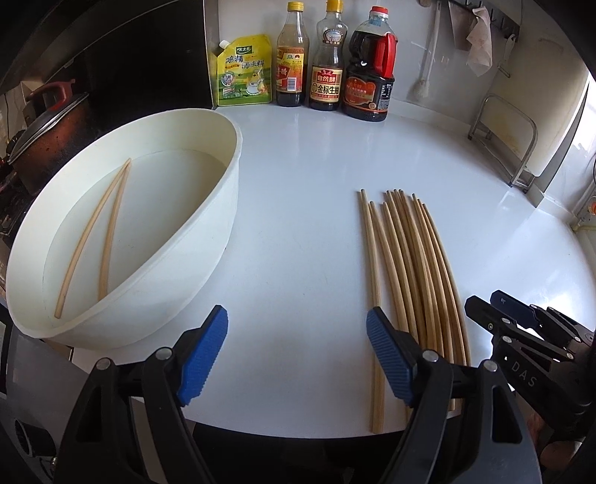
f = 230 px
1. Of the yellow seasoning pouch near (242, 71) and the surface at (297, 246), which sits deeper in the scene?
The yellow seasoning pouch near (242, 71)
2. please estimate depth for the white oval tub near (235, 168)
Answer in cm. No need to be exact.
14 centimetres
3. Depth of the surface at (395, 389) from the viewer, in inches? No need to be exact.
3 inches
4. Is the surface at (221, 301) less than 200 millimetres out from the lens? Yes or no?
Yes
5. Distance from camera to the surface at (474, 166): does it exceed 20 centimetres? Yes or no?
Yes
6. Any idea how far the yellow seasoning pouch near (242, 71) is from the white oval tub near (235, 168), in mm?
428 millimetres
